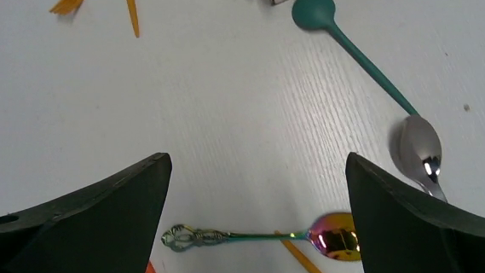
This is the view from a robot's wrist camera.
Work out how far left or right the teal spoon at pixel (348, 43) is from the claw.
A: right: 8.1 cm
B: left: 8.1 cm
=> A: right: 8.1 cm
Which direction and how far sideways to align the fingertips with the silver spoon at pixel (418, 149)?
A: left: 13.7 cm
B: right: 13.7 cm
=> B: right: 13.7 cm
Looking at the gripper, is the iridescent spoon at pixel (279, 235) off to its left or its right?
A: left
B: right
=> B: right
How far forward must the end effector still travel before its fingertips draw even with the iridescent spoon at pixel (279, 235)?
A: 3.5 cm
B: 15.9 cm
C: 7.4 cm
=> A: 3.5 cm
